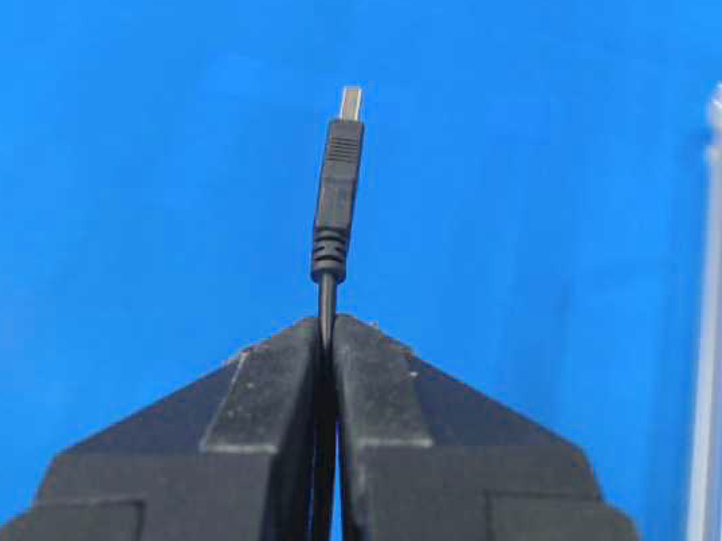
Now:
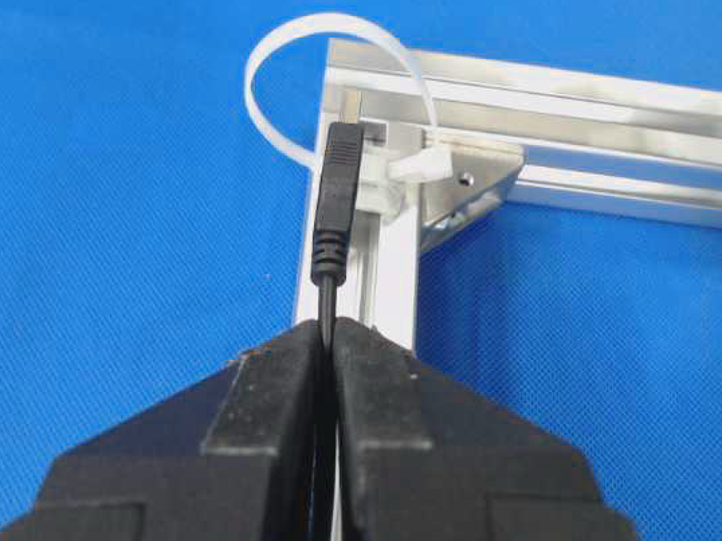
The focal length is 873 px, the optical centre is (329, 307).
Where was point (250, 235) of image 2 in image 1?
[661, 206]
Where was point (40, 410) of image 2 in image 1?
[488, 338]
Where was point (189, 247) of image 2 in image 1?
[607, 212]
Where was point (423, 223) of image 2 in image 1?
out of view
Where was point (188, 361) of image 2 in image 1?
[613, 311]
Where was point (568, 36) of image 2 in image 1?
out of view
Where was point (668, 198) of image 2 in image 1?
out of view
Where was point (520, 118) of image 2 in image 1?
out of view
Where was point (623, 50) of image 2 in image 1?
out of view
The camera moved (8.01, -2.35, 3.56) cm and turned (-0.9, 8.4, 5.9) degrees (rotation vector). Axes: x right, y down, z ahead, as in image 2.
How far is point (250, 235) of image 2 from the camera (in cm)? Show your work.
In image 1: (661, 206)
Lens distortion: small
Without the rotation = (661, 206) rotated by (0.9, -8.4, -5.9) degrees = (510, 171)
Parallax in x = 510 - 250 = 260 px
Pixels from centre = 510 - 329 = 181 px
Depth = (focal length * move right - pixels from centre * move ahead) / parallax = (873 * 8.01 - 181 * 3.56) / 260 = (6992.73 - 644.36) / 260 = 6348.37 / 260 = 24.4 cm
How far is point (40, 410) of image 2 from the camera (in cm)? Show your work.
In image 1: (488, 338)
Lens distortion: small
Without the rotation = (488, 338) rotated by (0.9, -8.4, -5.9) degrees = (360, 314)
Parallax in x = 360 - 40 = 320 px
Pixels from centre = 360 - 329 = 31 px
Depth = (focal length * move right - pixels from centre * move ahead) / parallax = (873 * 8.01 - 31 * 3.56) / 320 = (6992.73 - 110.36) / 320 = 6882.37 / 320 = 21.5 cm
